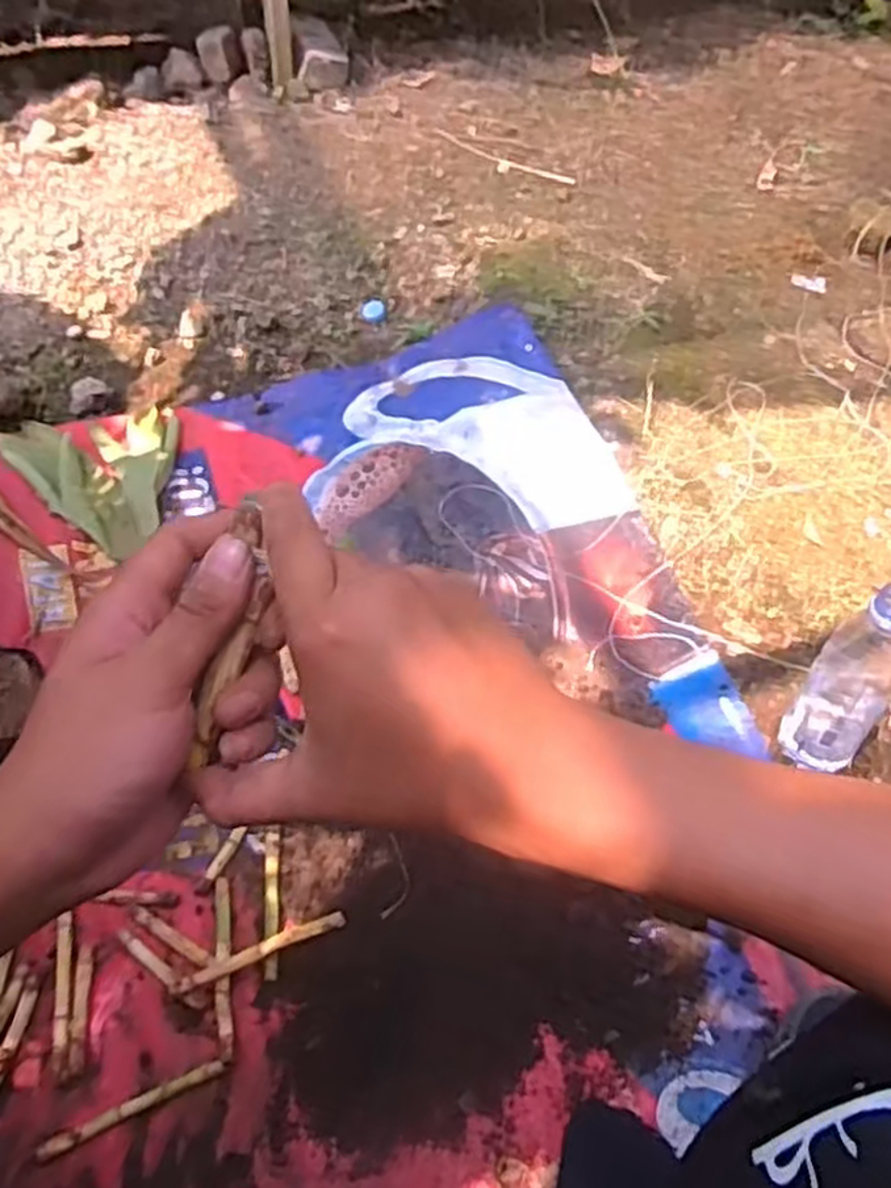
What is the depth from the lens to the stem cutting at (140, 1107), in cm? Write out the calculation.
Edge pixels: (36, 1156), (225, 1062)
Physical size parallel to the image plane ~ 15.6 cm
Size in pixels = sqrt((225 - 36)**2 + (1156 - 1062)**2) = 211 px
Focal length ~ 920 px
Depth = focal length * physical size / size in pixels = 920 * 15.6 / 211 = 68.0 cm
